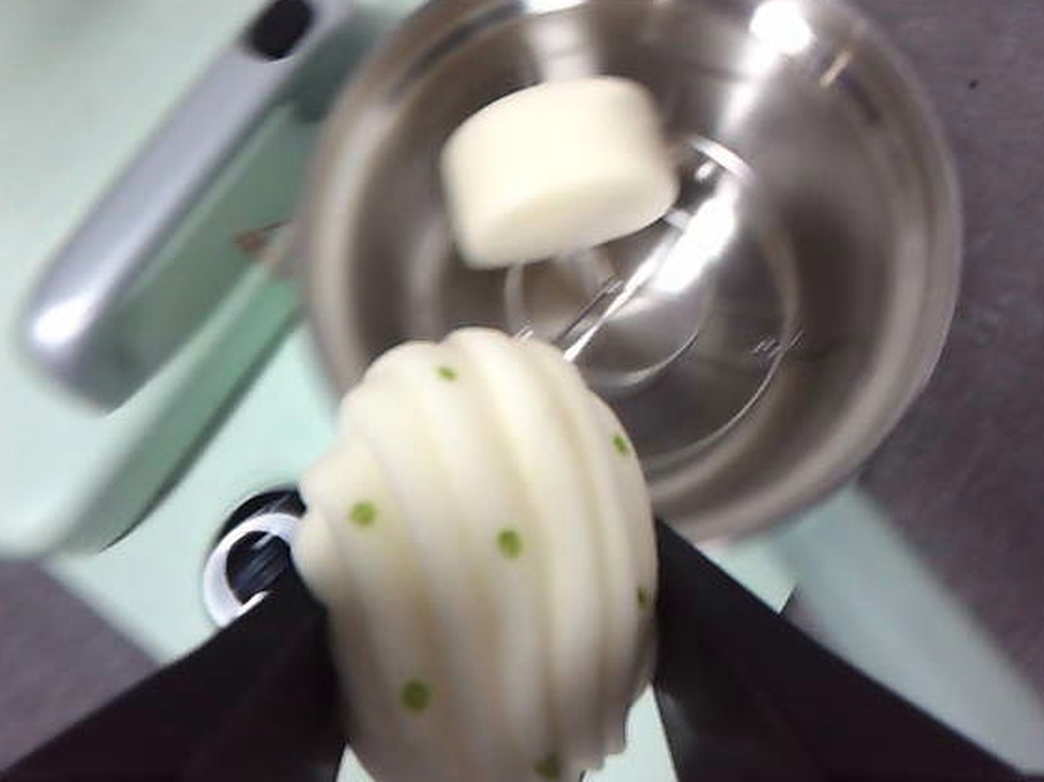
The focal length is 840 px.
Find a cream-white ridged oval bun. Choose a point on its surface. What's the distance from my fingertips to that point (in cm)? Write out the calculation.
Where the fingertips would meet: pixel (509, 547), depth ≈ 12.3 cm
Cream-white ridged oval bun: pixel (474, 549), depth ≈ 9.0 cm
Forward = object depth - fingertip depth = 9.0 - 12.3 = -3.3 cm
Right of the fingertips ≈ -0.4 cm
Down from the fingertips ≈ -0.8 cm
Total distance = sqrt(forward^2 + right^2 + down^2) = sqrt((-3.3)^2 + (-0.4)^2 + (-0.8)^2) = 3.4 cm
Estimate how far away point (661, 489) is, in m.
0.205
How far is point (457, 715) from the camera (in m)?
0.088
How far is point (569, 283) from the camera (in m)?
0.251
